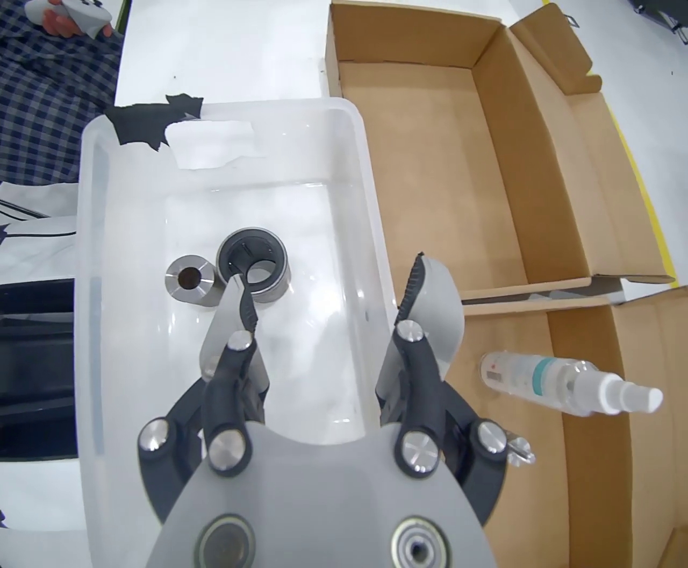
**Give the 3D distance separating the spray bottle seen at (543, 376) and the small steel bush seen at (188, 280).
1) 21.8 inches
2) 5.9 inches
3) 11.3 inches**
3)

**What's the depth to the point at (104, 524)?
1) 3.2 inches
2) 2.1 inches
3) 5.0 inches**
3)

**how far away is the point at (158, 445) from the point at (300, 340)
1) 10.7 inches
2) 7.3 inches
3) 3.4 inches
4) 5.0 inches**
2)

**How far do you reckon the point at (509, 533) is from the point at (235, 194)?
1) 17.7 inches
2) 26.8 inches
3) 11.7 inches**
1)

